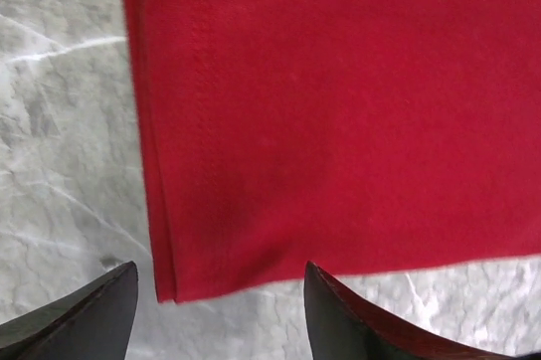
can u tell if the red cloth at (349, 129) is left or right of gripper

From what I can see, right.

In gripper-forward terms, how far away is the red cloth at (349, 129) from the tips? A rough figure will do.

Still 5 cm.

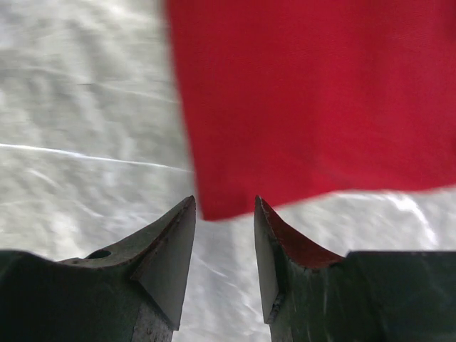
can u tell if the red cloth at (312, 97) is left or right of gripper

From what I can see, right.

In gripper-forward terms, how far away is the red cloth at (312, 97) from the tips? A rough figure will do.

Still 5 cm.

